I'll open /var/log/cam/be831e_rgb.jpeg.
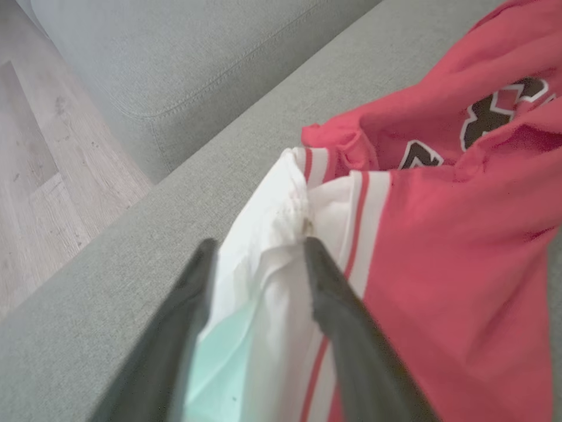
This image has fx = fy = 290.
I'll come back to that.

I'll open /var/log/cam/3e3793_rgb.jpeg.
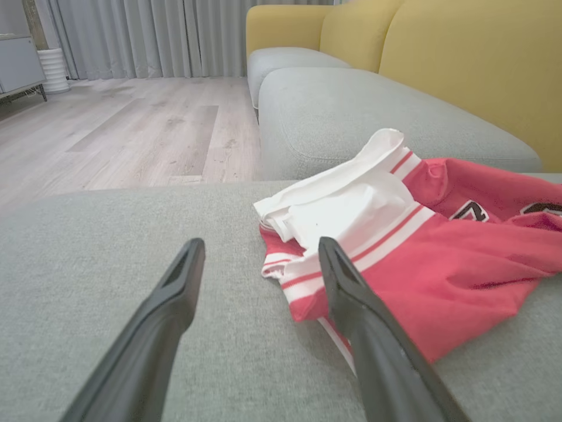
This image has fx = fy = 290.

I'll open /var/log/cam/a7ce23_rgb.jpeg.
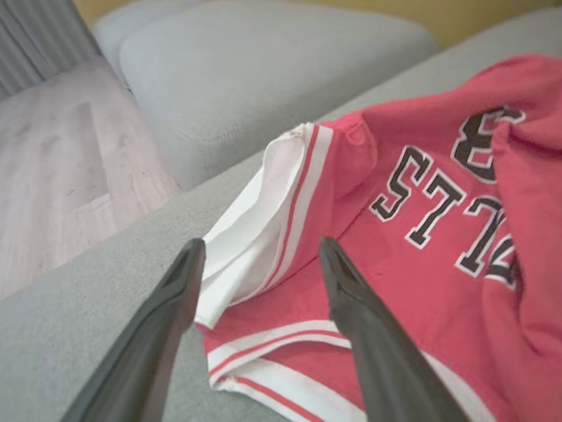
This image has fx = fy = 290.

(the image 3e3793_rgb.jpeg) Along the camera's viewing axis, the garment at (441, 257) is 21.0 cm out.
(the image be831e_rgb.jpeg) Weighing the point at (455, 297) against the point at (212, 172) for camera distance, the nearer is the point at (455, 297).
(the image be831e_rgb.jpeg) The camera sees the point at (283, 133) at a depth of 24.6 cm.
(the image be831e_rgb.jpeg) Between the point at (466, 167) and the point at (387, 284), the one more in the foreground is the point at (387, 284).
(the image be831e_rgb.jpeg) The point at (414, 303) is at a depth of 12.5 cm.
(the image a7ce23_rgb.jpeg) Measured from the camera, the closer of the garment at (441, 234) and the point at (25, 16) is the garment at (441, 234).
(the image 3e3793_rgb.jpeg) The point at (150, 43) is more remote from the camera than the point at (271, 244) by 274.9 cm.
